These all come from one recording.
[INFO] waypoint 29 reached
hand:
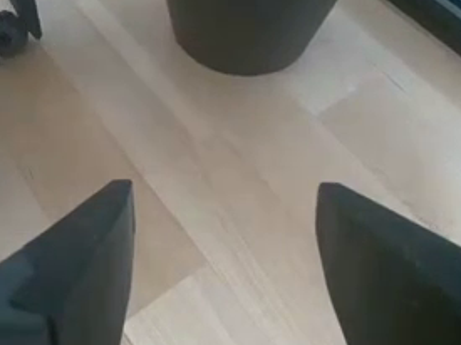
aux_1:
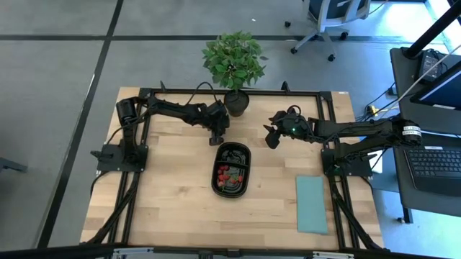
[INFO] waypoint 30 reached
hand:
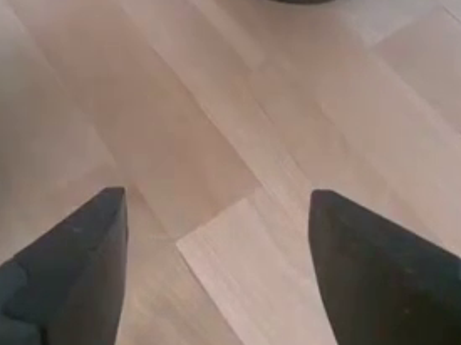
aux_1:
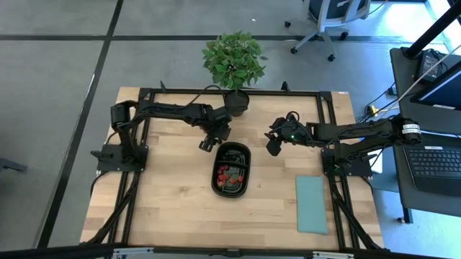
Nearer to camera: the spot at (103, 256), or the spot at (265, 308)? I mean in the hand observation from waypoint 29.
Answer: spot at (103, 256)
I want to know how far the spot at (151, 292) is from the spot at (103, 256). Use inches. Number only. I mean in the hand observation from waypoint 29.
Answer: 6
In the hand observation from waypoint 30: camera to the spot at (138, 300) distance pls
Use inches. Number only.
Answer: 9
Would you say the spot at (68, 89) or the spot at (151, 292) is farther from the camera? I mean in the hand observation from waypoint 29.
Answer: spot at (68, 89)
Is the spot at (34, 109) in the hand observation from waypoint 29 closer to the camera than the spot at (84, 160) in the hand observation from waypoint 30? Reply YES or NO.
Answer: NO
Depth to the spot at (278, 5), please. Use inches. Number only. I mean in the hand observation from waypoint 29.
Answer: 10
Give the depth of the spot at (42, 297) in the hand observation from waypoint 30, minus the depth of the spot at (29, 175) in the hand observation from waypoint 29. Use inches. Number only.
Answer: -8
